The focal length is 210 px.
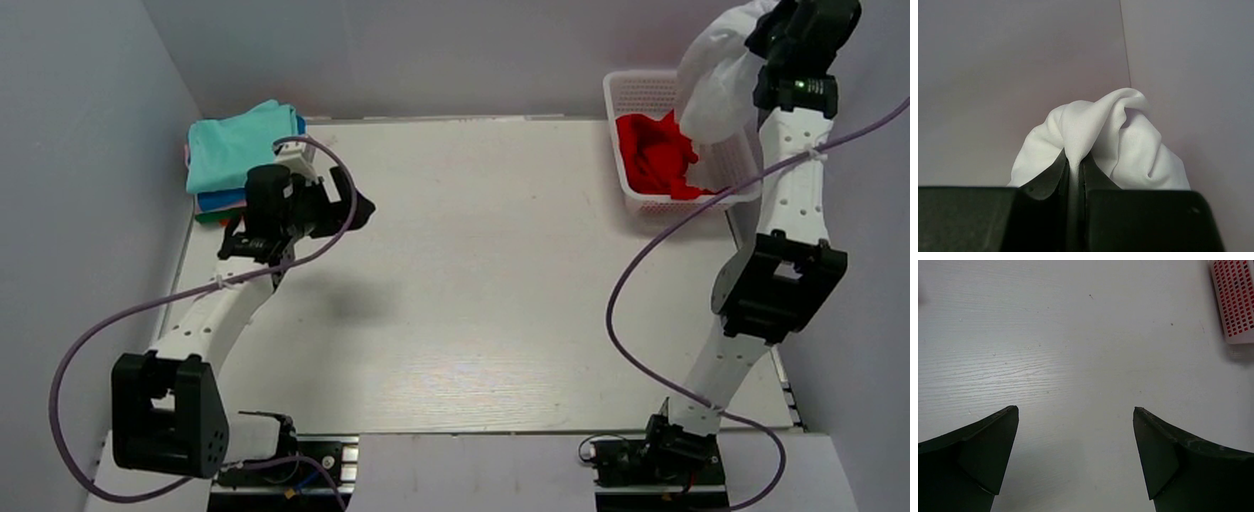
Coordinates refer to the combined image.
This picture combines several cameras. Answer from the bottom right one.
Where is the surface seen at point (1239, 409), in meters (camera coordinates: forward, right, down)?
(0.527, 0.408, 0.055)

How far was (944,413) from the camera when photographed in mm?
253

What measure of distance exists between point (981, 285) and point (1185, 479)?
13.30 inches

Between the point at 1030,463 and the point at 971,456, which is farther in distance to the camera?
the point at 1030,463

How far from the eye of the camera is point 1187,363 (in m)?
0.464

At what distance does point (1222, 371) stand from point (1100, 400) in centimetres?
37.1

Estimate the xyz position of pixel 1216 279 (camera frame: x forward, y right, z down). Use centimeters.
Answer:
(53.7, 35.6, -28.5)

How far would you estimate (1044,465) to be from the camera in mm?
296

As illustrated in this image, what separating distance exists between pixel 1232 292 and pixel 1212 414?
306 millimetres

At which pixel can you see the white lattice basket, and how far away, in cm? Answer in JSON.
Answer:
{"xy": [1235, 299], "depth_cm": 49.4}

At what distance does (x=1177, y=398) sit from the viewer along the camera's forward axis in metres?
0.434

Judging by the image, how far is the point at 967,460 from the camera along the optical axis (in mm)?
86

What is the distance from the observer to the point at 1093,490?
32.3cm

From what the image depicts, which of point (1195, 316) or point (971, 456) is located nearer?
point (971, 456)

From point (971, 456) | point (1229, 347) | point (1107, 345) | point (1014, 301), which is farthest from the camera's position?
point (1229, 347)

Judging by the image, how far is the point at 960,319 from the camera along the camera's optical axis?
27.6 cm

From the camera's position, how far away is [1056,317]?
13.32 inches

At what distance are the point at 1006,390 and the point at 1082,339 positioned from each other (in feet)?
0.499
